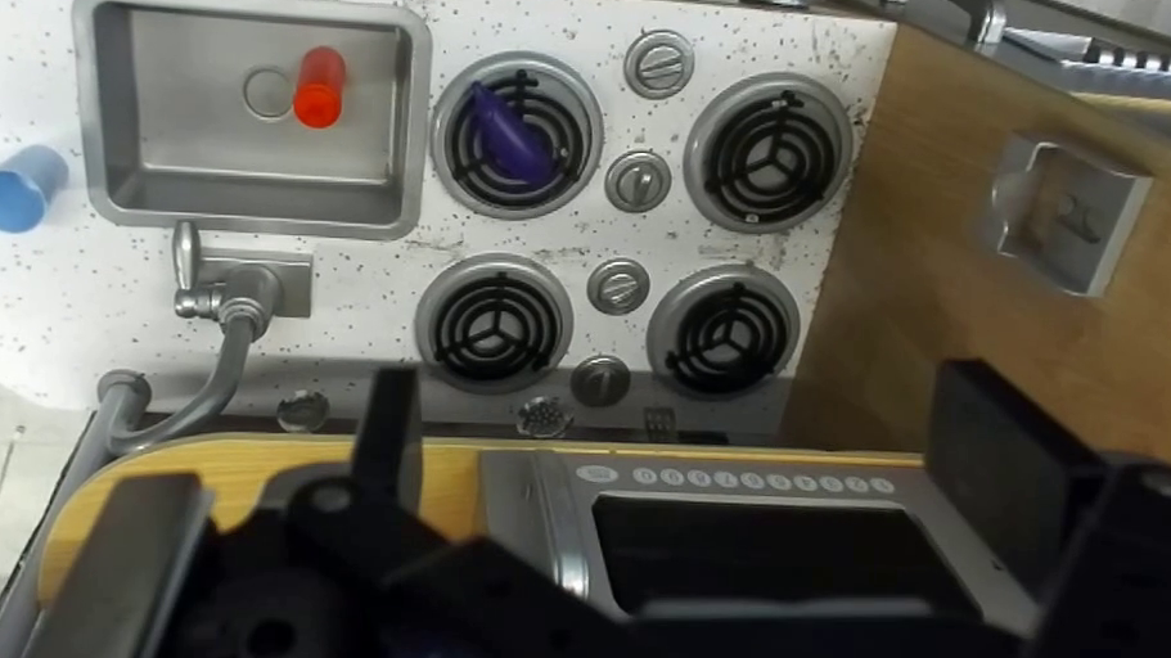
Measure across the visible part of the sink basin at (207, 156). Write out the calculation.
Actual size ~ 24.7 cm
Edges: (79, 100), (427, 121)
Size in the image = sqrt((427 - 79)**2 + (121 - 100)**2) = 349 px
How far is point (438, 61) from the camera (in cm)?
68.6
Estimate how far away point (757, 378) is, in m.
0.82
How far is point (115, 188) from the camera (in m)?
0.71
